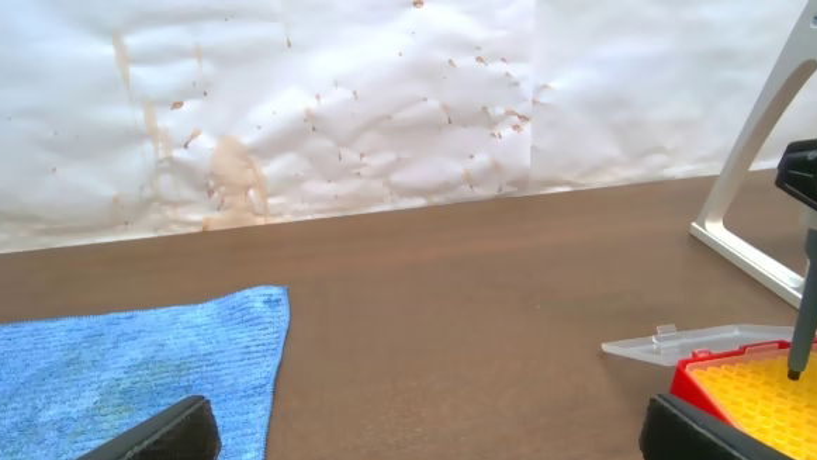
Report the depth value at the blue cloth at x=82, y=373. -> approximately 0.364 m
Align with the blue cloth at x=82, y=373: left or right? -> left
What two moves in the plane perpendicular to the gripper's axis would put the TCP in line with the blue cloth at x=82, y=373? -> 0.284 m to the left / 0.174 m down
